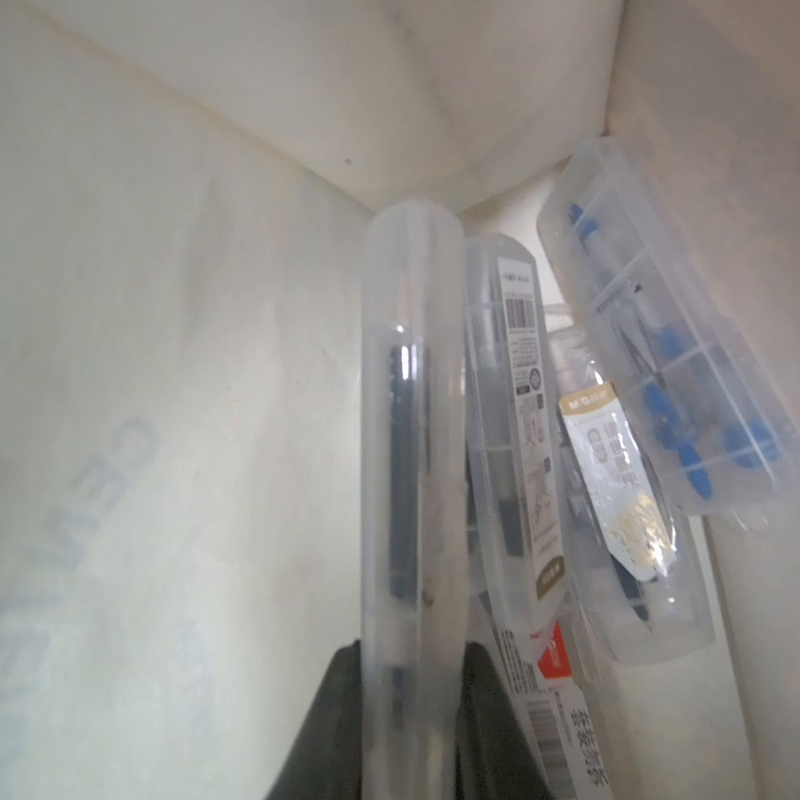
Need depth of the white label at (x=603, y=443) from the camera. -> 17.0 centimeters, roughly.
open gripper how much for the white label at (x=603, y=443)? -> Just about 2.2 centimeters.
